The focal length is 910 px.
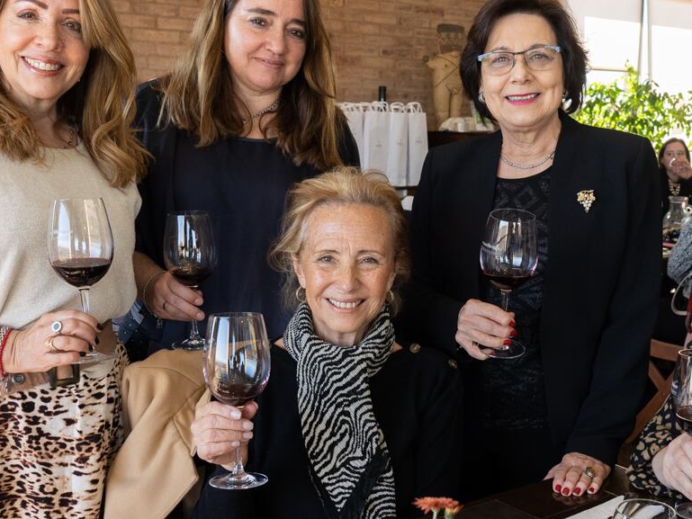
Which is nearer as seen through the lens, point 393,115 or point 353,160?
point 353,160

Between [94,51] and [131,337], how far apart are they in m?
0.78

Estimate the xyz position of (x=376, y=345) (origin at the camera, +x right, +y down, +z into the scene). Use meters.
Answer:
(0.06, 0.18, 1.90)

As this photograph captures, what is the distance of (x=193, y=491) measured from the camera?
203 cm

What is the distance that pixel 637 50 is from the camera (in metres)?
9.34

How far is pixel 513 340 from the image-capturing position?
190 centimetres

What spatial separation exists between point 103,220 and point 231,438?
51 cm

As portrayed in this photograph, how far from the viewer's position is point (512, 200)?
2.12 metres

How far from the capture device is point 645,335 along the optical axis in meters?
2.05

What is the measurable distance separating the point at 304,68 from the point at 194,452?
1.08 meters

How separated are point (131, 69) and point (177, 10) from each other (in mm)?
4555

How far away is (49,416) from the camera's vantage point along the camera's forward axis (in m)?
1.87

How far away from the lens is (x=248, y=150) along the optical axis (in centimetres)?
235

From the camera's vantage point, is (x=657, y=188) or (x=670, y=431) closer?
(x=670, y=431)

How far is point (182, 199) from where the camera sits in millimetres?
2302

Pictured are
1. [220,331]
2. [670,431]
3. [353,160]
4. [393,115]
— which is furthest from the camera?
[393,115]

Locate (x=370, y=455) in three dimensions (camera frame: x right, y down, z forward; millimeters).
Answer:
(49, 386, 1799)

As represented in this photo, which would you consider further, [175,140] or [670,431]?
[175,140]

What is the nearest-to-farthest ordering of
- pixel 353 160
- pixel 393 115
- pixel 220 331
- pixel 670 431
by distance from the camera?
pixel 220 331 → pixel 670 431 → pixel 353 160 → pixel 393 115

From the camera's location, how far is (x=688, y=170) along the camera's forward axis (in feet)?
24.3

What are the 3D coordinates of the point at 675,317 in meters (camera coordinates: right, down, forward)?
(1.65, 0.29, 4.46)

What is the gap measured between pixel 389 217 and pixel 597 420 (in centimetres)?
64

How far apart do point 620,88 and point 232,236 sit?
7240 millimetres
